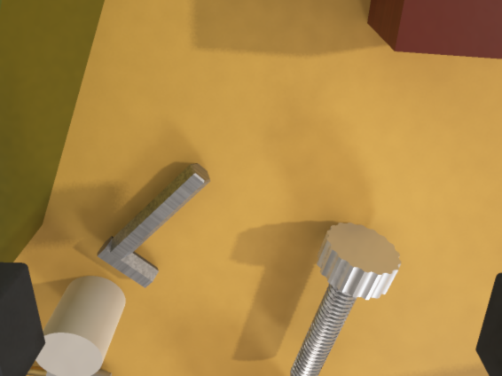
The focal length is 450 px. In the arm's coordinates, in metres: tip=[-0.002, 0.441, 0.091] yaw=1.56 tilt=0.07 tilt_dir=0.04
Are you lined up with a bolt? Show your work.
Bolt: at (353, 273)
Where the gripper would land: (268, 159)
Gap right in the picture ≈ 0.030 m
Gap up in the picture ≈ -0.029 m
Picture right, in the arm's axes = (cos(yaw), sin(yaw)) = (cos(1.56), sin(1.56)) = (0.011, 1.000)
Picture up, in the arm's axes = (-sin(yaw), cos(yaw)) = (-1.000, 0.011)
Move = gap right * picture right + gap up * picture up = 0.030 * (0.011, 1.000) + (-0.029) * (-1.000, 0.011) = (0.029, 0.030) m
New position = tip + move = (-0.002, 0.441) + (0.029, 0.030) = (0.027, 0.471) m
Distance to move = sqrt(0.029^2 + 0.030^2) = 0.042 m
Lined up (within 0.02 m)? 0.042 >= 0.02, so no
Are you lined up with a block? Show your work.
Block: at (467, 1)
Where the gripper would land: (268, 159)
Gap right in the picture ≈ 0.045 m
Gap up in the picture ≈ 0.061 m
Picture right, in the arm's axes = (cos(yaw), sin(yaw)) = (cos(1.56), sin(1.56)) = (0.011, 1.000)
Picture up, in the arm's axes = (-sin(yaw), cos(yaw)) = (-1.000, 0.011)
Move = gap right * picture right + gap up * picture up = 0.045 * (0.011, 1.000) + 0.061 * (-1.000, 0.011) = (-0.061, 0.046) m
New position = tip + move = (-0.002, 0.441) + (-0.061, 0.046) = (-0.063, 0.487) m
Distance to move = sqrt((-0.061)^2 + 0.046^2) = 0.076 m
Lined up (within 0.02 m)? 0.076 >= 0.02, so no
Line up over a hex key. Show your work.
Hex key: at (149, 223)
Where the gripper would land: (268, 159)
Gap right in the picture ≈ -0.043 m
Gap up in the picture ≈ -0.023 m
Picture right, in the arm's axes = (cos(yaw), sin(yaw)) = (cos(1.56), sin(1.56)) = (0.011, 1.000)
Picture up, in the arm's axes = (-sin(yaw), cos(yaw)) = (-1.000, 0.011)
Move = gap right * picture right + gap up * picture up = -0.043 * (0.011, 1.000) + (-0.023) * (-1.000, 0.011) = (0.023, -0.043) m
New position = tip + move = (-0.002, 0.441) + (0.023, -0.043) = (0.021, 0.398) m
Distance to move = sqrt(0.023^2 + (-0.043)^2) = 0.049 m
Lined up to begin with (within 0.02 m)? 0.049 >= 0.02, so no
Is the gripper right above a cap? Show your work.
Cap: at (82, 327)
Where the gripper would land: (268, 159)
Gap right in the picture ≈ -0.065 m
Gap up in the picture ≈ -0.058 m
Picture right, in the arm's axes = (cos(yaw), sin(yaw)) = (cos(1.56), sin(1.56)) = (0.011, 1.000)
Picture up, in the arm's axes = (-sin(yaw), cos(yaw)) = (-1.000, 0.011)
Move = gap right * picture right + gap up * picture up = -0.065 * (0.011, 1.000) + (-0.058) * (-1.000, 0.011) = (0.057, -0.066) m
New position = tip + move = (-0.002, 0.441) + (0.057, -0.066) = (0.055, 0.375) m
Distance to move = sqrt(0.057^2 + (-0.066)^2) = 0.087 m
Lined up (within 0.02 m)? 0.087 >= 0.02, so no
